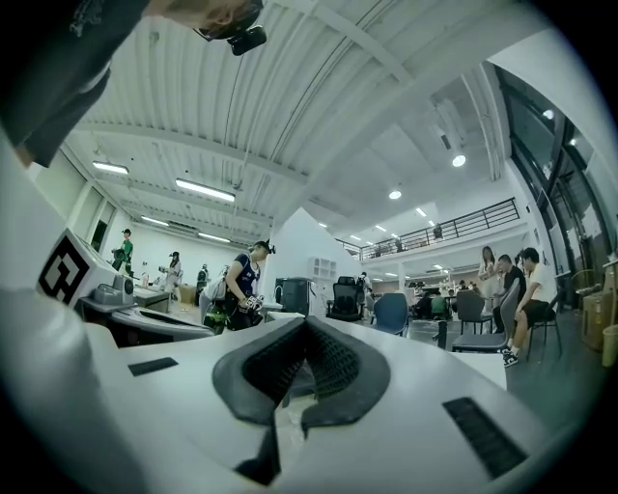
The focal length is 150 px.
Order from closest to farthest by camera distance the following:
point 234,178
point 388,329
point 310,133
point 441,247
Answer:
point 388,329, point 310,133, point 234,178, point 441,247

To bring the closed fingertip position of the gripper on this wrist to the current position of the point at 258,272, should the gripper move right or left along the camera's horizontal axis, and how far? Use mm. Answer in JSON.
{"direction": "left", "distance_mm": 537}

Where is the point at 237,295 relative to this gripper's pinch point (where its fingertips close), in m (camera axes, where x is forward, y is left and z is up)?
(1.238, 0.695, -0.474)

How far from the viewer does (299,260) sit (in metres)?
3.87

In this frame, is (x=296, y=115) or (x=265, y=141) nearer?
(x=296, y=115)

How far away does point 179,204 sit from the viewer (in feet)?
10.35

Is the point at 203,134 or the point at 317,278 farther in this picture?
the point at 317,278

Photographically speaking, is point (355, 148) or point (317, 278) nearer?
point (355, 148)

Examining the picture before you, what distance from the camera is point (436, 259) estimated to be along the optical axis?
4.12 meters

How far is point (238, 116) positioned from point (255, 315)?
90.16 inches

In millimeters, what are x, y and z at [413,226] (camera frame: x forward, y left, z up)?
(5045, -4248, 686)

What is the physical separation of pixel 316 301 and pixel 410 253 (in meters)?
4.26

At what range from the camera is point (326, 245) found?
4.75m

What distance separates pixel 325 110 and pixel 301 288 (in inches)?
110.42

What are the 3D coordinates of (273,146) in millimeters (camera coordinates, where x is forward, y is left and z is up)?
(1771, 455, 1340)

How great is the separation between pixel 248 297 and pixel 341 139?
6.966 ft

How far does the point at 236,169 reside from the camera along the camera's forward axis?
219.7 cm

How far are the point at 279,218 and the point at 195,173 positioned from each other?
2008mm

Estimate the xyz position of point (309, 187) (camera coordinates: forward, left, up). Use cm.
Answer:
(226.8, -4.1, 90.1)

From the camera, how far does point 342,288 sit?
104.74 inches

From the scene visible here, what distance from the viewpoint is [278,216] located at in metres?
3.42

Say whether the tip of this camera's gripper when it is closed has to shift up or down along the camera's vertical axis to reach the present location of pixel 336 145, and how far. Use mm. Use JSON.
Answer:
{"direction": "up", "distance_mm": 1286}

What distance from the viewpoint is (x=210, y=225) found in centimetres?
422.7

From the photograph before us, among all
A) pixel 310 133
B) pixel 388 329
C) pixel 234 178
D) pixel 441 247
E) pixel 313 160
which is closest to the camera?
pixel 388 329

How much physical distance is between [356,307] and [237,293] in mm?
1979

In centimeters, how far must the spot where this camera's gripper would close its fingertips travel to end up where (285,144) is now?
216.9

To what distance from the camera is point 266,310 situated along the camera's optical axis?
2.15 meters
